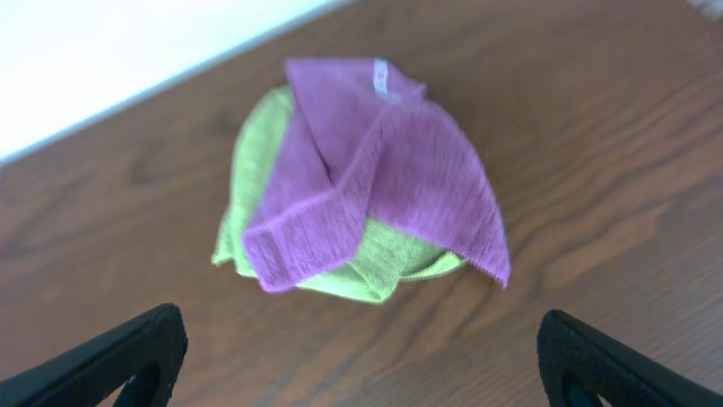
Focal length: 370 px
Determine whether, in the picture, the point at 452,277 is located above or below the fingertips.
above

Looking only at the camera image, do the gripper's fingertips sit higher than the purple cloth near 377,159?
no

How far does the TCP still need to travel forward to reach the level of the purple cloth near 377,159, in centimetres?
18.2

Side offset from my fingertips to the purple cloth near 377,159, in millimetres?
right 13

